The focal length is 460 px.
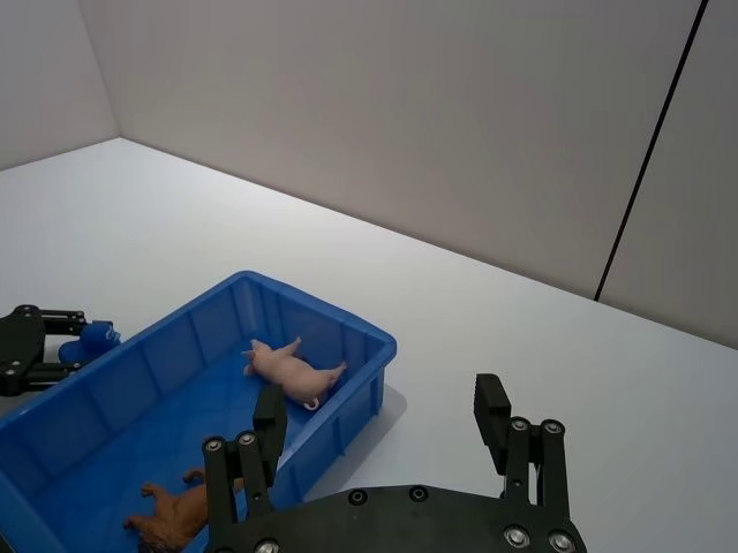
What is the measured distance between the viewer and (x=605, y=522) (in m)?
0.311

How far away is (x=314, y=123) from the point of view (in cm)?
64.8

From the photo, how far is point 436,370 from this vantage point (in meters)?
0.429

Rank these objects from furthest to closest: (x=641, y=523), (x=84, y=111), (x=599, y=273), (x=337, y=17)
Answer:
(x=84, y=111)
(x=337, y=17)
(x=599, y=273)
(x=641, y=523)

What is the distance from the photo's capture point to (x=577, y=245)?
50.1cm

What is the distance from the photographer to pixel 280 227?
0.651m

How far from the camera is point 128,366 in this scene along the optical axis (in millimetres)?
355

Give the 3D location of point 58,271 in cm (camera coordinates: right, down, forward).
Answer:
(-39.2, -0.7, 57.3)

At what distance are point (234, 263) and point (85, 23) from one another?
65.7cm

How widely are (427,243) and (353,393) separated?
0.331 m

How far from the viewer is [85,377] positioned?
33.0cm

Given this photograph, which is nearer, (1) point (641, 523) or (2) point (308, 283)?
(1) point (641, 523)

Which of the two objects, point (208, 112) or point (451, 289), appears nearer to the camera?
point (451, 289)

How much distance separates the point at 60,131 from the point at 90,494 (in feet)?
2.704

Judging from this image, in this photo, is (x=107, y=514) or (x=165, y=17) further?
(x=165, y=17)

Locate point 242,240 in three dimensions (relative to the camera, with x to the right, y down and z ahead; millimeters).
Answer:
(-170, -51, 625)

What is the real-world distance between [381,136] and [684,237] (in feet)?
1.174

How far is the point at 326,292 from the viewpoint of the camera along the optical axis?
53.0 centimetres

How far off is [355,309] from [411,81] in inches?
10.74

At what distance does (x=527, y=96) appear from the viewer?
458 mm

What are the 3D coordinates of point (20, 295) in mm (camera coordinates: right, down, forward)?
(-409, 22, 531)

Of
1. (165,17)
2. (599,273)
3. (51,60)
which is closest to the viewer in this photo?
(599,273)

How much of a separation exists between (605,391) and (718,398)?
3.78 inches
